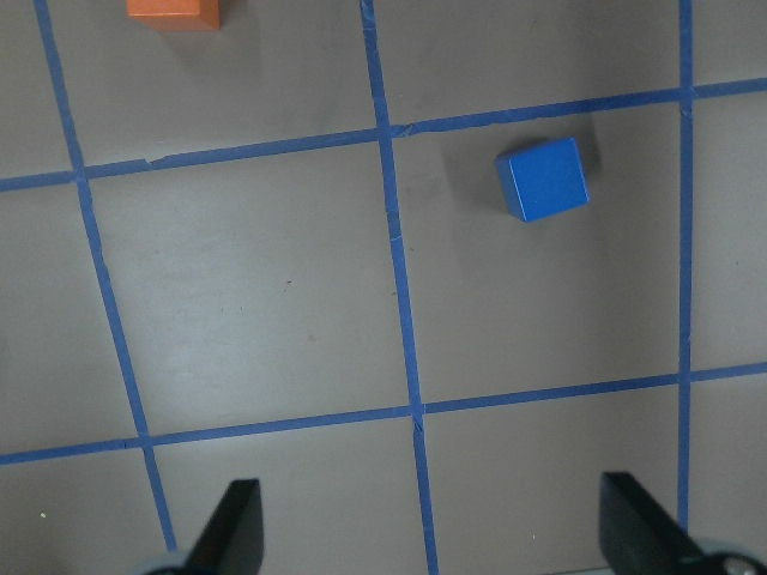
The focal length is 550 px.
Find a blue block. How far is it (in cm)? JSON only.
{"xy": [542, 179], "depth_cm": 39.8}
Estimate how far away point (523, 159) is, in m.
0.396
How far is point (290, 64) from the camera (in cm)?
42.6
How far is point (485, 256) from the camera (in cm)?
46.3
